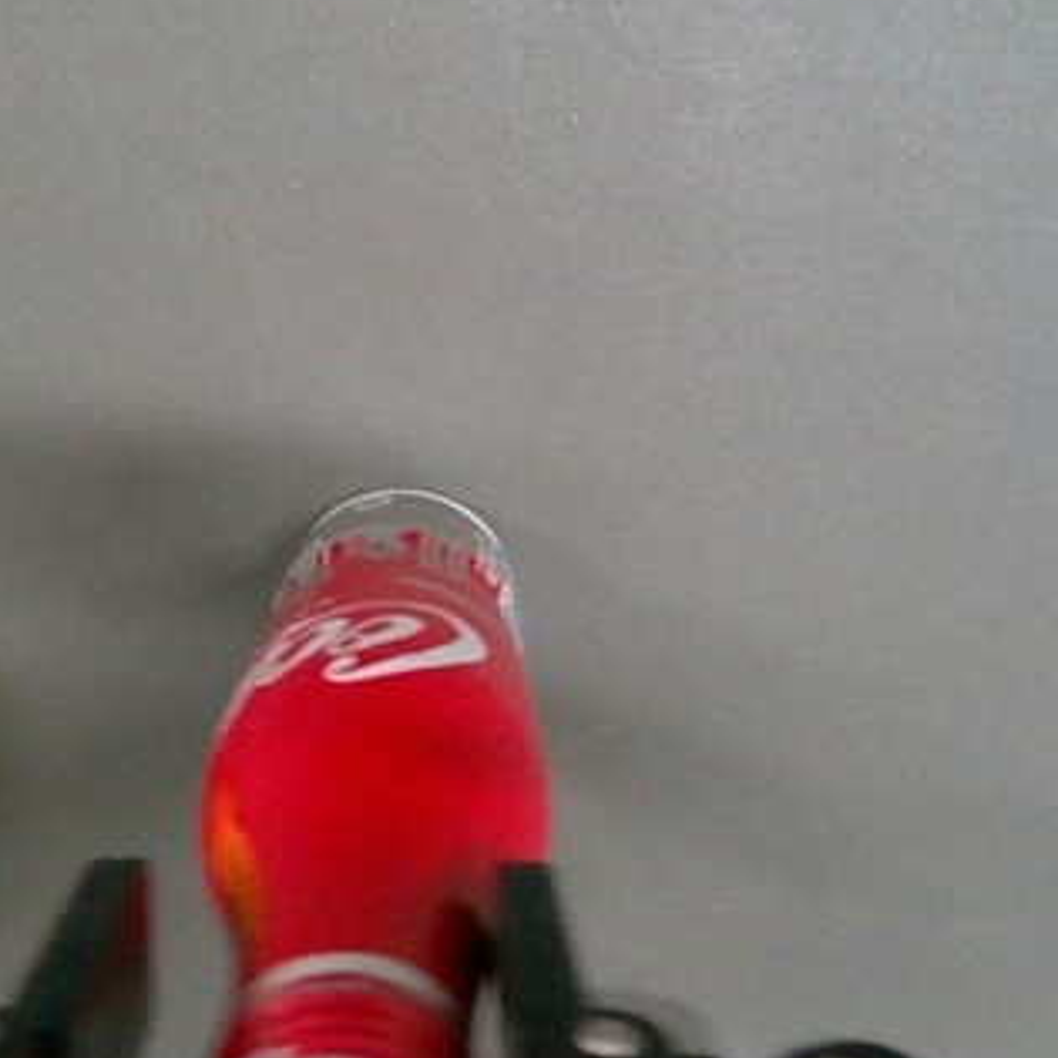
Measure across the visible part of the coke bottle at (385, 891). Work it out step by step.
Physical span ≈ 3.4 cm
Edges: (208, 890), (494, 893)
Span in the image = √((494 - 208)² + (893 - 890)²) = 286 px
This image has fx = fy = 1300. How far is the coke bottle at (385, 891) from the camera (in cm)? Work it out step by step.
Depth = focal length · physical span / span in the image = 1300 · 3.4 / 286 = 15.5 cm
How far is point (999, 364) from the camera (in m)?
0.276
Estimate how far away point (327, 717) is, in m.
0.162
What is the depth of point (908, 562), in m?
0.286
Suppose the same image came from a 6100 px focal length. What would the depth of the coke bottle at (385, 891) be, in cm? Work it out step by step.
Depth = focal length · physical span / span in the image = 6100 · 3.4 / 286 = 72.5 cm
